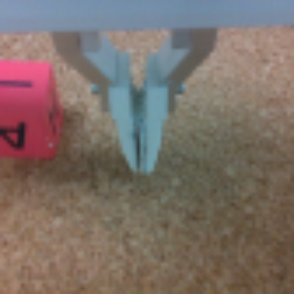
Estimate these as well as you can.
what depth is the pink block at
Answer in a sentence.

From the viewpoint of this photo, the pink block is 168 mm away.

